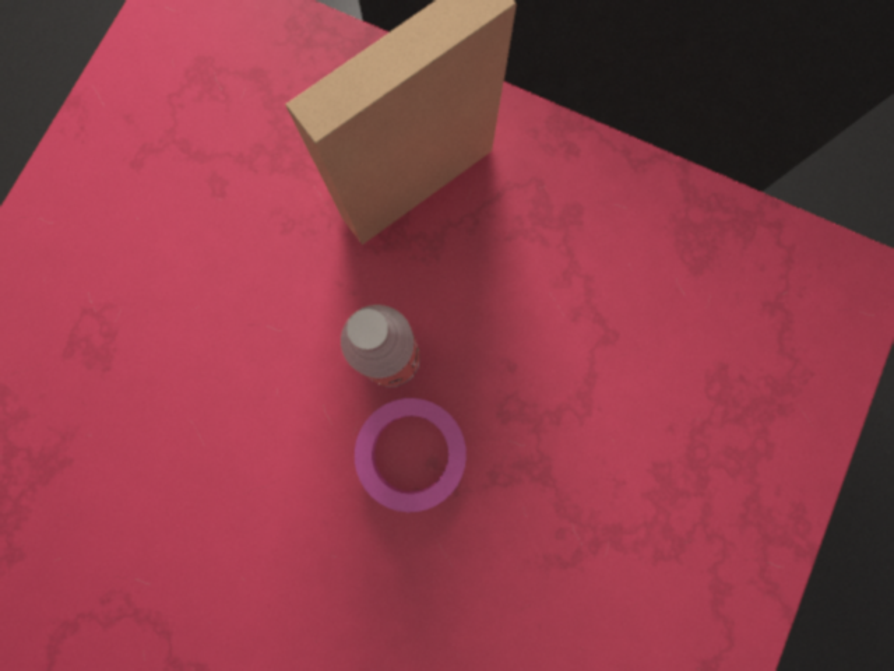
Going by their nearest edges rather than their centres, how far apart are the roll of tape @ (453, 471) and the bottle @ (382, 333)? 1.6 cm
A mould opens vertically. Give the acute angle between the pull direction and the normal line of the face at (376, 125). 90°
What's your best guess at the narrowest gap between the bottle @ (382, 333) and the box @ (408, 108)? 9.7 cm
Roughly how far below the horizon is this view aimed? 81°
